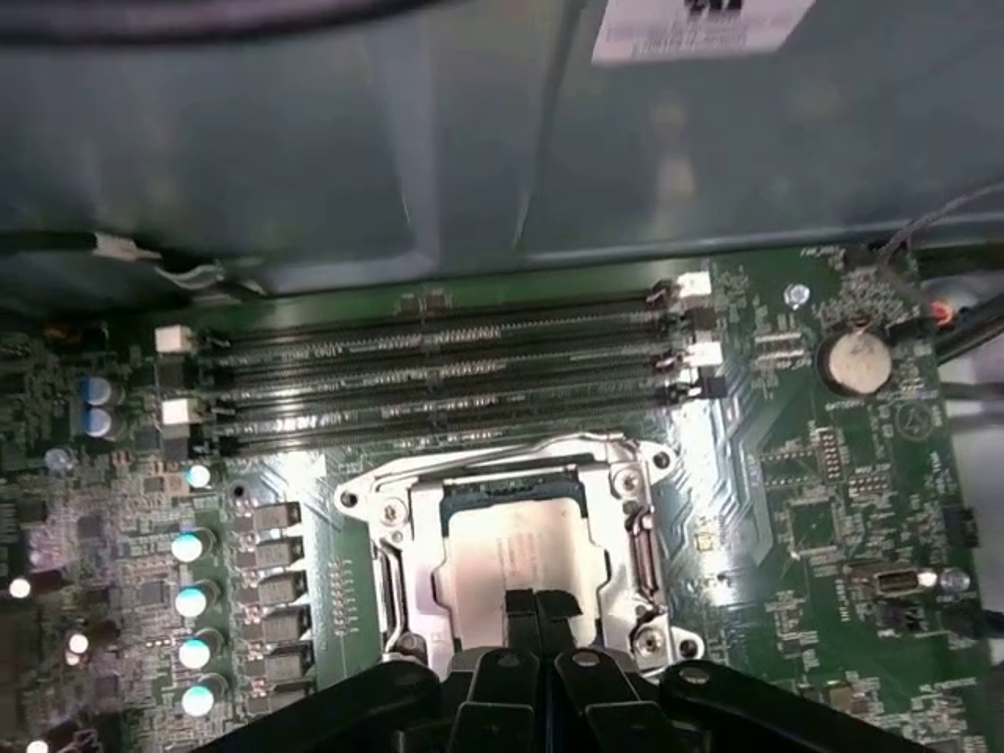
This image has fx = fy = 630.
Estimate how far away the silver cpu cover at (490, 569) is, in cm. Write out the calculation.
Physical size ≈ 8.1 cm
Endpoints: (378, 585), (656, 546)
Size in pixels = sqrt((656 - 378)^2 + (585 - 546)^2) = 281 px
Distance = focal length * physical size / size in pixels = 630 * 8.1 / 281 = 18.2 cm
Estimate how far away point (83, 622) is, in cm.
17.5
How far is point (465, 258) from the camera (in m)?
0.181
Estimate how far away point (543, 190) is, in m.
0.142
